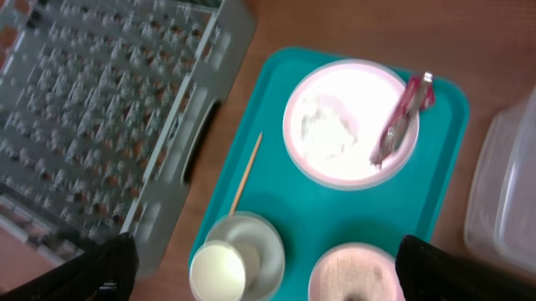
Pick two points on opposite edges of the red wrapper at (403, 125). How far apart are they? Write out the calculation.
Physical size: about 11.8 cm
Opposite edges: (388, 156), (430, 74)
Apparent size = sqrt((430 - 388)^2 + (156 - 74)^2) = 92 px
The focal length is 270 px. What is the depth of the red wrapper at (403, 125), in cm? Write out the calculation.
Distance from the camera = focal length * physical size / apparent size = 270 * 11.8 / 92 = 34.6 cm
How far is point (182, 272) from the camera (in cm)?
43.8
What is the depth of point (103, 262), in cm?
7.6
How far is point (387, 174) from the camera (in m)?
0.366
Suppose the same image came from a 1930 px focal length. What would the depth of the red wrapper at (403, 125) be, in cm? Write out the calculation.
Distance from the camera = focal length * physical size / apparent size = 1930 * 11.8 / 92 = 247.5 cm
